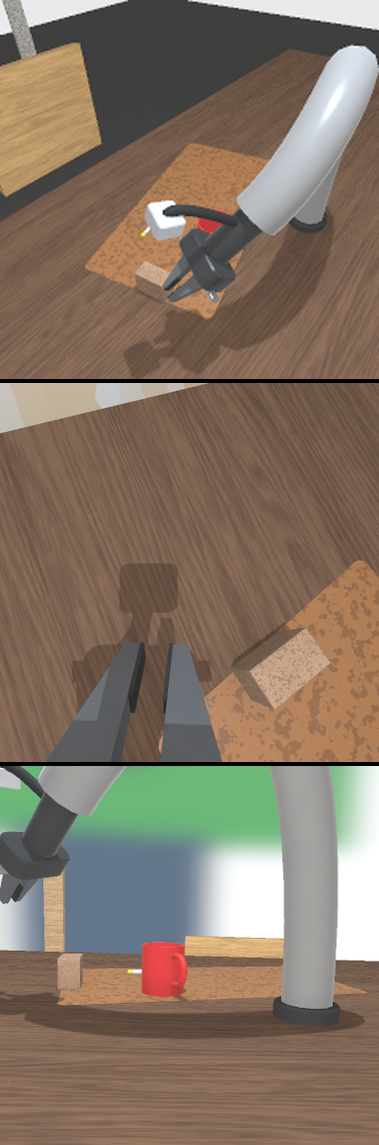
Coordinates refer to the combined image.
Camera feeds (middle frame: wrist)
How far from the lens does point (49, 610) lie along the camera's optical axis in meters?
0.28

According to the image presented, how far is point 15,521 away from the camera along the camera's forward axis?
297 mm

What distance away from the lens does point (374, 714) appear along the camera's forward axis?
1.004ft

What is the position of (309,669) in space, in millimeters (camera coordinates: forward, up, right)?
(251, -81, 100)

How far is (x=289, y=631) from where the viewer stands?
0.28m

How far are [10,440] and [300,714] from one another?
0.41 m

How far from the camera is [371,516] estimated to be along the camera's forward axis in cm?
36.7

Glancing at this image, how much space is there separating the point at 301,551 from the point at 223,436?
165mm

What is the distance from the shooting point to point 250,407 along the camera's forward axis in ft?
1.25

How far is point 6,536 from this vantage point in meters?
0.29

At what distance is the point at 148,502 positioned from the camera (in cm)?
32.5

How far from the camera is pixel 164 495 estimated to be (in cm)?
33.0

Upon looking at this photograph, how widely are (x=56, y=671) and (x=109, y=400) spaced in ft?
1.10

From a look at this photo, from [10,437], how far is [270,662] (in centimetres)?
34.2

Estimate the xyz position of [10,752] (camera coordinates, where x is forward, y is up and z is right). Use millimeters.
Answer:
(249, -149, -148)

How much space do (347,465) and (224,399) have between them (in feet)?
0.58

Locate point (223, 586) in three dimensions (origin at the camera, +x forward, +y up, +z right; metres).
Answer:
(0.315, -0.014, 0.035)
